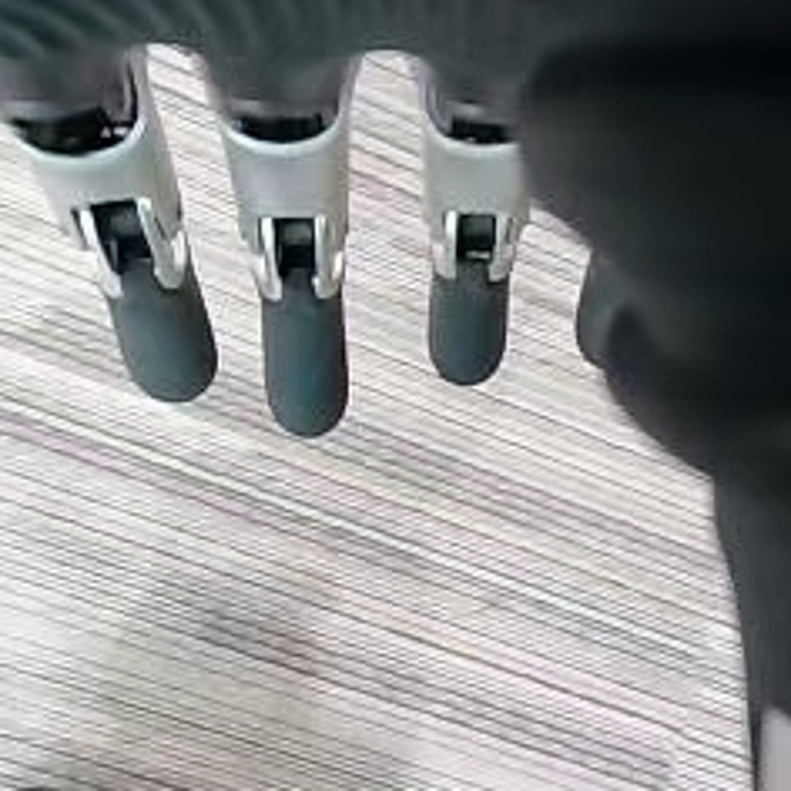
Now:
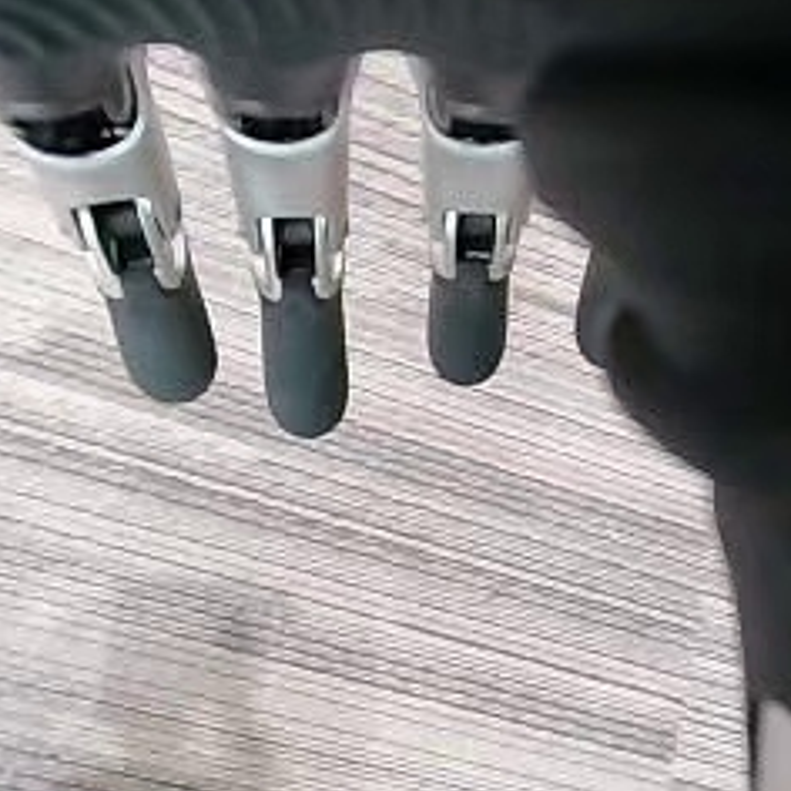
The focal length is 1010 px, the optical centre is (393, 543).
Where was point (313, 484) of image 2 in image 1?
[308, 480]
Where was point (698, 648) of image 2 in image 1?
[700, 676]
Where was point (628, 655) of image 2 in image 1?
[625, 678]
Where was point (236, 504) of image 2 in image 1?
[228, 496]
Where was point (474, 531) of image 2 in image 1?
[471, 538]
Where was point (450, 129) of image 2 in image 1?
on the gripper
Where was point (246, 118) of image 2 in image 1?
on the gripper
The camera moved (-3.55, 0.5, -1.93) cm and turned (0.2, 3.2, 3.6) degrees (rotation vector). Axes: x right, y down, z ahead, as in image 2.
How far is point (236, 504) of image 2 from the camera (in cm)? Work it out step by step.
Match in image 1: (228, 496)
Lens distortion: small
With the camera's turn undone = (228, 496) rotated by (-0.2, -3.2, -3.6) degrees = (167, 511)
Parallax in x = 167 − 236 = -69 px
Pixels from centre = 167 − 393 = -226 px
Depth = (focal length × move right − pixels from centre × move ahead) ÷ parallax = (1010 × (-3.55) − (-226) × (-1.93)) ÷ (-69) = (-3585.5 − 436.18) ÷ (-69) = -4021.68 ÷ (-69) = 58.3 cm
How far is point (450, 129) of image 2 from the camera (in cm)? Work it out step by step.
Match in image 1: it moves with the camera, so can't triangulate
Estimated depth ≈ 14.1 cm
